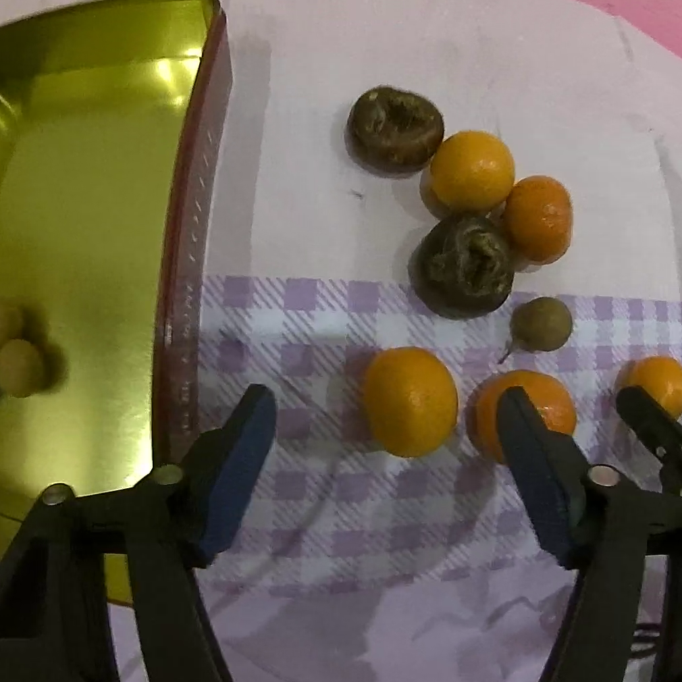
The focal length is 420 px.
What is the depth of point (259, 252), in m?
0.164
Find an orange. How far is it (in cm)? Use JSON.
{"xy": [410, 400], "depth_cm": 13.5}
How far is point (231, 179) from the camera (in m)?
0.167
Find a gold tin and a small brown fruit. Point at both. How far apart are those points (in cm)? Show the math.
Gold tin: pixel (79, 204), depth ≈ 14.9 cm
Small brown fruit: pixel (543, 323), depth ≈ 16.4 cm
Offset across the image ≈ 21.1 cm
Depth offset = 16.4 − 14.9 = 1.5 cm
Distance = √(offset across the image² + depth offset²) = √(21.1² + 1.5²) = 21.2 cm
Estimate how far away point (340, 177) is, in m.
0.177
